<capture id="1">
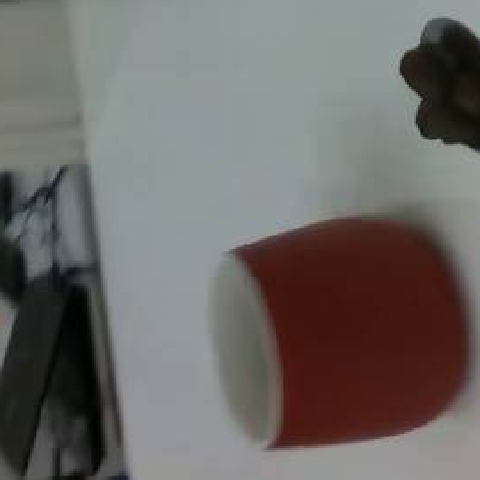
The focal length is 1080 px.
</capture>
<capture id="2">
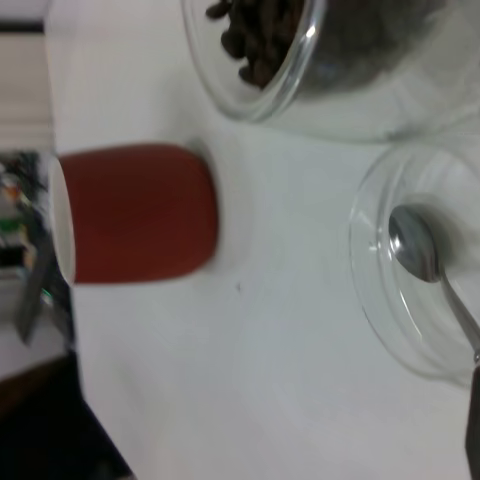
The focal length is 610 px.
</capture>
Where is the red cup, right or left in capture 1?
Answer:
right
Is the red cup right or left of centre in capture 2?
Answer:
left
